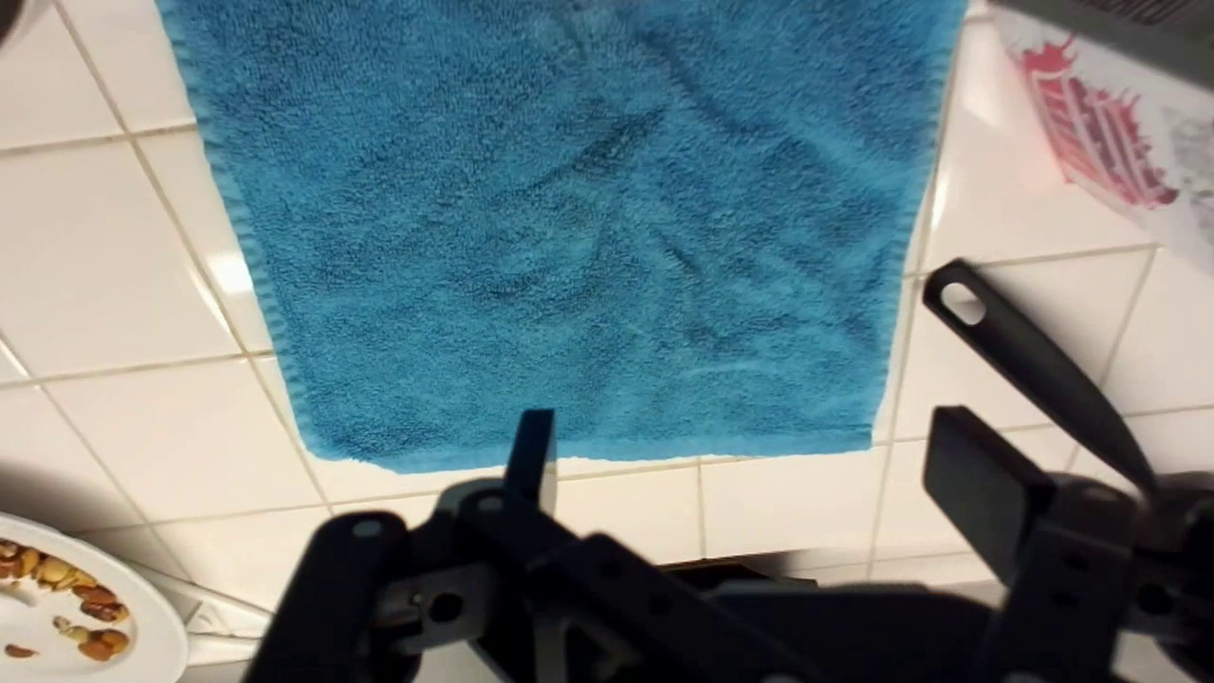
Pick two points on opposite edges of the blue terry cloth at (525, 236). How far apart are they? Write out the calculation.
Real size ≈ 30.3 cm
Edges: (239, 236), (908, 236)
Size in pixels = 908 - 239 = 669 px
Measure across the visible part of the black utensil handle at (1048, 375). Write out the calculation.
Real size ≈ 2.6 cm
Edges: (1028, 398), (1066, 355)
Size in pixels = √((1066 - 1028)² + (398 - 355)²) = 57 px
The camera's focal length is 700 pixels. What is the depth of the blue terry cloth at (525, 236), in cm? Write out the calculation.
Distance from the camera = focal length × real size / size in pixels = 700 × 30.3 / 669 = 31.7 cm
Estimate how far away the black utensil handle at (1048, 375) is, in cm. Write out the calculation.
Distance from the camera = focal length × real size / size in pixels = 700 × 2.6 / 57 = 31.9 cm
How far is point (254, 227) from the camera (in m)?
0.312
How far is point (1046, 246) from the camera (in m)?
0.325
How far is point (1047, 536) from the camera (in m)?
0.098
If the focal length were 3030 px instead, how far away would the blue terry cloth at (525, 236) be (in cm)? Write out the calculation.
Distance from the camera = focal length × real size / size in pixels = 3030 × 30.3 / 669 = 137.2 cm
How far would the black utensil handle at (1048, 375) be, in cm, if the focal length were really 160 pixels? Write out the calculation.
Distance from the camera = focal length × real size / size in pixels = 160 × 2.6 / 57 = 7.3 cm
